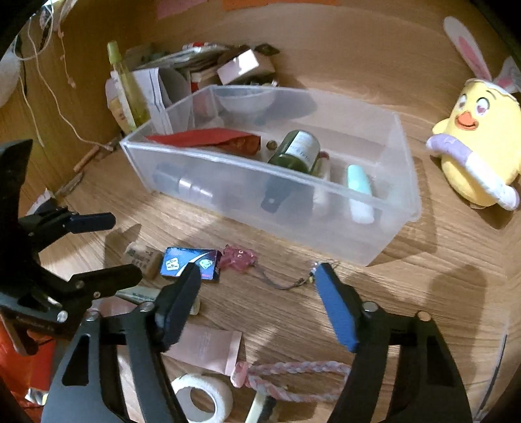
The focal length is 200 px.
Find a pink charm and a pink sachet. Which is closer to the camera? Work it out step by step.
Pink charm: at (238, 257), depth ≈ 15.8 cm
Pink sachet: at (209, 346), depth ≈ 11.0 cm
Depths: 11.0 < 15.8
Closer to the camera: pink sachet
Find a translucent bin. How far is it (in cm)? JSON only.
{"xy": [260, 195], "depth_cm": 13.3}
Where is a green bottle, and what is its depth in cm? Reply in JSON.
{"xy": [294, 152], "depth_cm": 16.7}
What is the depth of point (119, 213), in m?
0.209
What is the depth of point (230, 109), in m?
0.265
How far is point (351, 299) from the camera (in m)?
0.076
